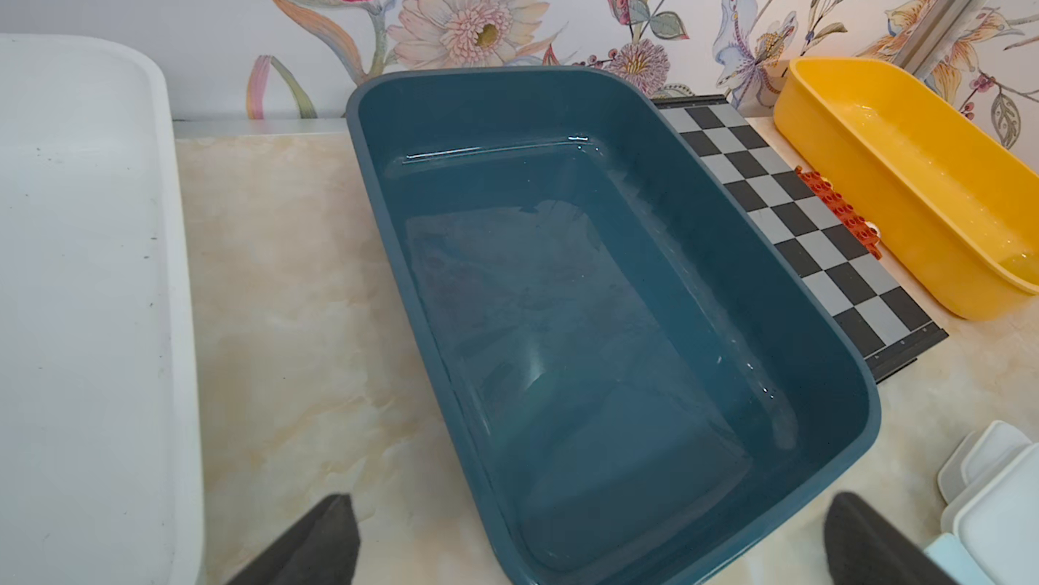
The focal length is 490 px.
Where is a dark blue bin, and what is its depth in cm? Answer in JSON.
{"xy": [655, 391], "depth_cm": 32.8}
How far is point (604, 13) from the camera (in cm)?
48.2
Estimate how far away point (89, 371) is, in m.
0.25
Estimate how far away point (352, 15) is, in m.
0.39
